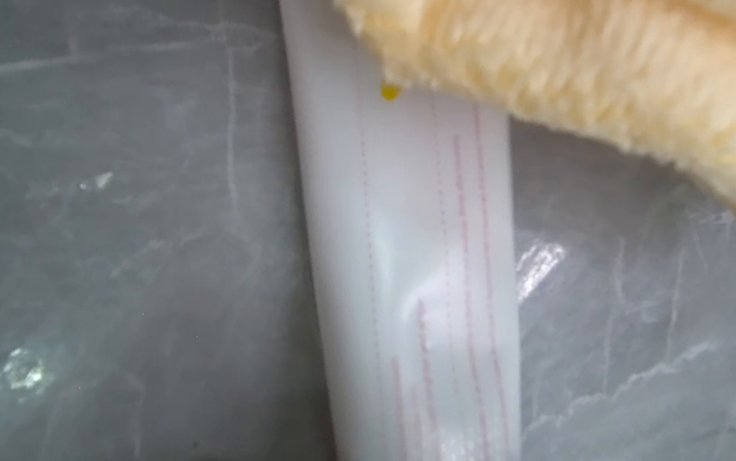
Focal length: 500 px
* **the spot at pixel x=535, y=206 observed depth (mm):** 111
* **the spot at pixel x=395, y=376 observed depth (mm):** 91
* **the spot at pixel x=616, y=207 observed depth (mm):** 114
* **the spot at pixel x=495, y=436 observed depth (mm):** 96
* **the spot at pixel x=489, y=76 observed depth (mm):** 64
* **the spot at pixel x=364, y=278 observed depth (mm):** 91
